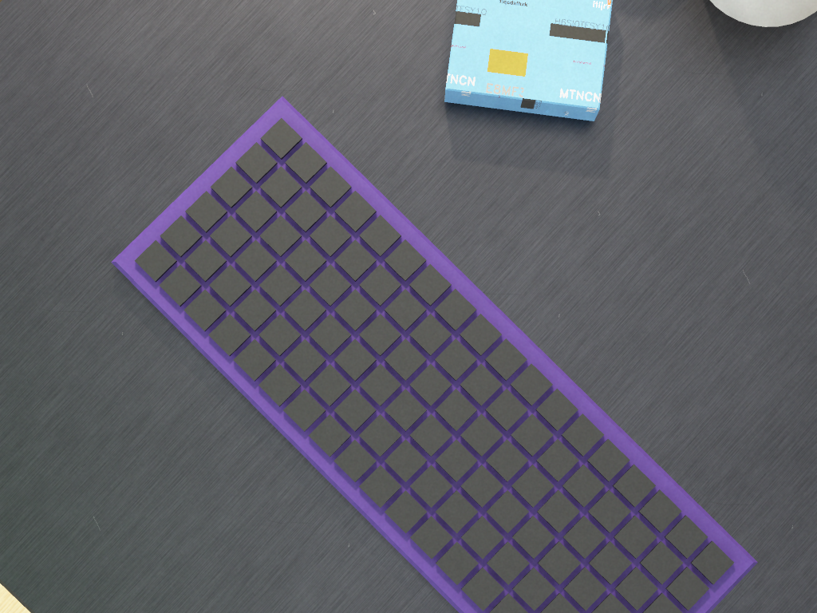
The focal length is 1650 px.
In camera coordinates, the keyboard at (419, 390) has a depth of 877 mm.
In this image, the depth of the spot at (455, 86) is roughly 888 mm.
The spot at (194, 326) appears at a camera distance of 884 mm.
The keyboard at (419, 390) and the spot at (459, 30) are 196 mm apart.
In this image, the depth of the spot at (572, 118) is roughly 912 mm.
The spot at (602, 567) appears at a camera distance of 865 mm.
